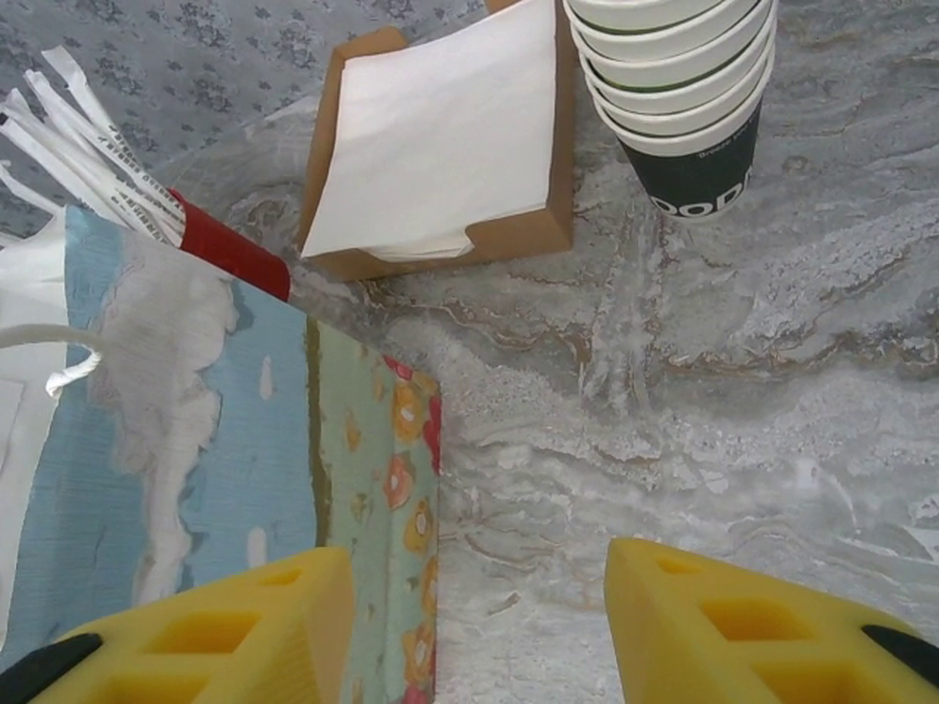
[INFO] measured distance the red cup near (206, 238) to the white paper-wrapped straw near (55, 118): 5 in
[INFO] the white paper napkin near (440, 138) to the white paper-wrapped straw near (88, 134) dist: 10 in
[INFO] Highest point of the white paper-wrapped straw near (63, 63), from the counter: 8 in
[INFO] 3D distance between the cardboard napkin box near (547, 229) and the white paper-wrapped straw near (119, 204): 13 in
